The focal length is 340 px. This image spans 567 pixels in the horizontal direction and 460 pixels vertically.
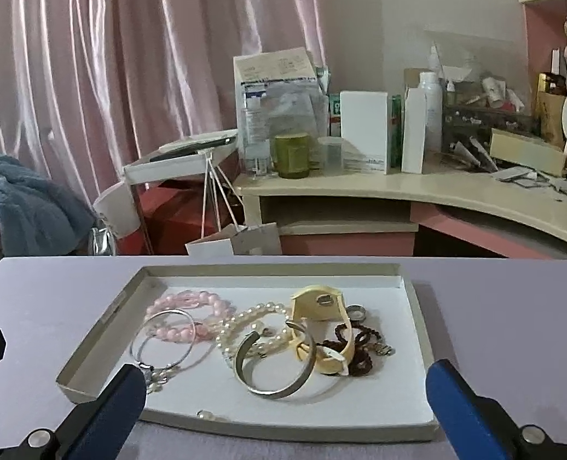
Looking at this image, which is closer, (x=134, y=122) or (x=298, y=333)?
(x=298, y=333)

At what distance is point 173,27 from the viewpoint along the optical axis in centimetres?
84.6

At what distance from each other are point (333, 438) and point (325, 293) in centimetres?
12.7

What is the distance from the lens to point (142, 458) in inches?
7.16

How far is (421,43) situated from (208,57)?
2.138 ft

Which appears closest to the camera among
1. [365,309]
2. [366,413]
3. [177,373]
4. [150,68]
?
[366,413]

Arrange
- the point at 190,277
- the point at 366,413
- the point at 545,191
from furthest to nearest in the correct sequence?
the point at 545,191 → the point at 190,277 → the point at 366,413

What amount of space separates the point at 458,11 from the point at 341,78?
473 millimetres

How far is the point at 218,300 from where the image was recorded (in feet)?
1.086

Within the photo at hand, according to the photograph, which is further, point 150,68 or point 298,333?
point 150,68

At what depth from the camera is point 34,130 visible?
1.043 metres

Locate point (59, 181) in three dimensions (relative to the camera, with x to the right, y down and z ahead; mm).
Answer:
(-893, -219, 1135)

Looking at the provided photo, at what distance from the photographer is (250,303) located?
1.106ft

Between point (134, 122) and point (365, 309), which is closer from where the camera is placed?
point (365, 309)

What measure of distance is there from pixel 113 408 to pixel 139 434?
168mm

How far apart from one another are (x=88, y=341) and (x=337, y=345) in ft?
0.746

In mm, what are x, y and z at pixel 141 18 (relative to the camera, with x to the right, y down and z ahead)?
(-460, -712, 882)

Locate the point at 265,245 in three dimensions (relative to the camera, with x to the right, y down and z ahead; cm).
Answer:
(-3.9, 3.2, 71.8)

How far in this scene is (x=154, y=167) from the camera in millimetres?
676

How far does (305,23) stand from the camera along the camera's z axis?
2.859 feet

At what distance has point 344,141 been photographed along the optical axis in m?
0.744

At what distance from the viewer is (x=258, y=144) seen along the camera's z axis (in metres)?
0.727

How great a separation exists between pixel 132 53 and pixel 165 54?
0.111 meters
